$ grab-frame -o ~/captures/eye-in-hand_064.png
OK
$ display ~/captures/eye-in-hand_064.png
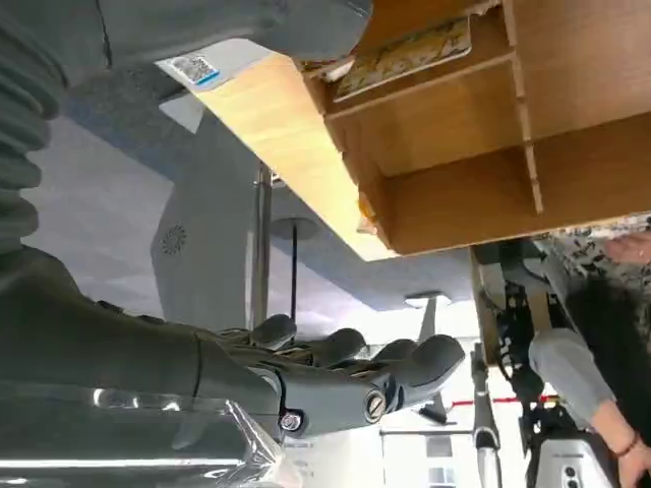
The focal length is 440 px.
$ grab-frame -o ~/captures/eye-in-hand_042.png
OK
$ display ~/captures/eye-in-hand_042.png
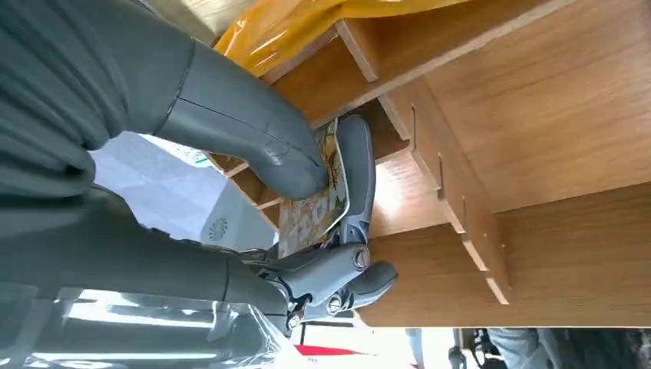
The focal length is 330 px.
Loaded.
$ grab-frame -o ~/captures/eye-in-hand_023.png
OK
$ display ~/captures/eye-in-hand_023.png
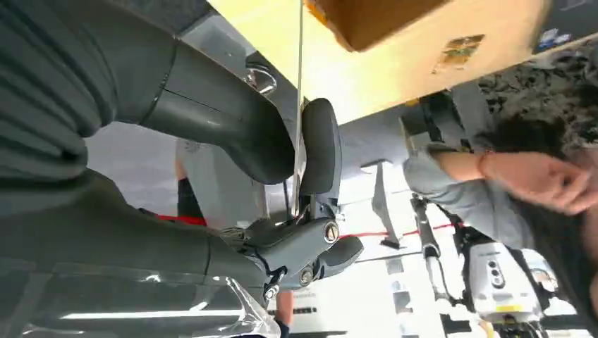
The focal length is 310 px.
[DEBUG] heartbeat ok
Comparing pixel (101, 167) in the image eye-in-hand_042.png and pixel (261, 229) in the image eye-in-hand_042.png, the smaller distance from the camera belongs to pixel (261, 229) in the image eye-in-hand_042.png.
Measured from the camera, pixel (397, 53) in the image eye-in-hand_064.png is 7.5 inches away.
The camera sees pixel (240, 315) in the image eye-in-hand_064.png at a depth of 48.6 inches.
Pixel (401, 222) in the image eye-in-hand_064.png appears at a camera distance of 12.2 inches.
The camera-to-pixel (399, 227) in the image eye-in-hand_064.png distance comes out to 12.2 inches.
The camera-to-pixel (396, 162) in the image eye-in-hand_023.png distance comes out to 154.2 inches.
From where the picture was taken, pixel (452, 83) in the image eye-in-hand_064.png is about 10.4 inches away.
